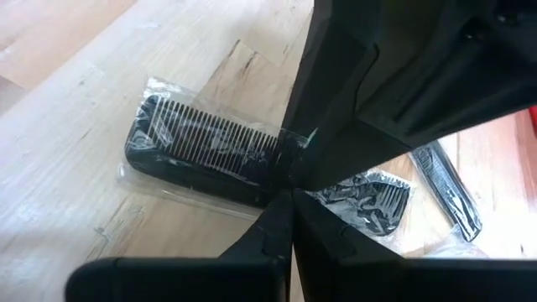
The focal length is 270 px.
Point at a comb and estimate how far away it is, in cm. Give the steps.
Pixel: (195, 149)
Edge pixels: (131, 130), (288, 173)
Span in the image = sqrt((288 - 131)^2 + (173 - 130)^2) = 163 px
Actual span: about 5.9 cm
Distance from the camera = focal length * actual span / span in the image = 270 * 5.9 / 163 = 9.8 cm
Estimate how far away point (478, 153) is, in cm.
21.7
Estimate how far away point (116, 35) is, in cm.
10.5
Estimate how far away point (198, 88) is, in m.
0.12
